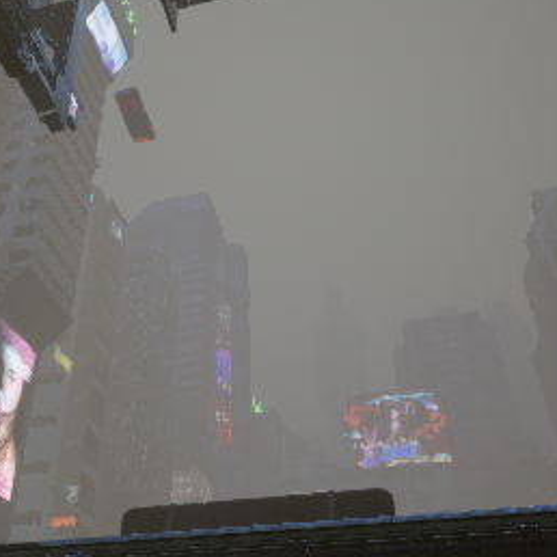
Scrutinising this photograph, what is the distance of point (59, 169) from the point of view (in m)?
67.7

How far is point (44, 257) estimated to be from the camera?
60.8 metres

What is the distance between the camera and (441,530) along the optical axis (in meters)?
12.8

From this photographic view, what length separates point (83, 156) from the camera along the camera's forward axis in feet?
245

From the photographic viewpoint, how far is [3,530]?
52.0 meters

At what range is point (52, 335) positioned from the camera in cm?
6328

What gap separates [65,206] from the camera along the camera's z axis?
222 feet
